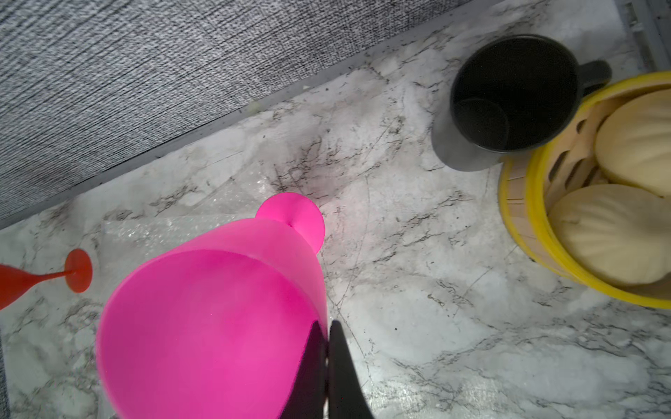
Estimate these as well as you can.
Input: Need depth of the spot at (579, 176) from the camera. I need it in m. A rough figure will do. Tell me briefly.
Output: Roughly 0.21 m from the viewpoint.
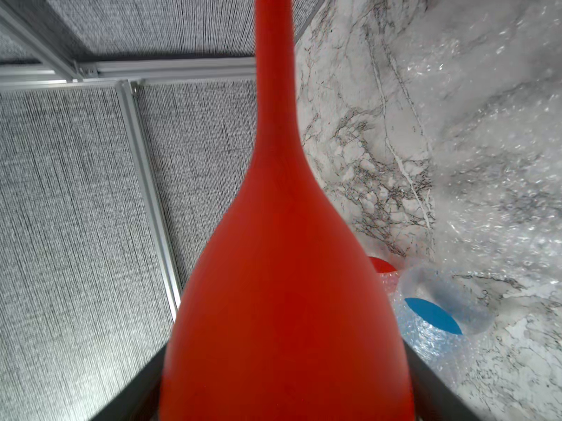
Input: Need depth of the spot at (24, 329) from the camera. I need it in m. A rough figure will do. Tell me briefly.
Output: Roughly 0.57 m from the viewpoint.
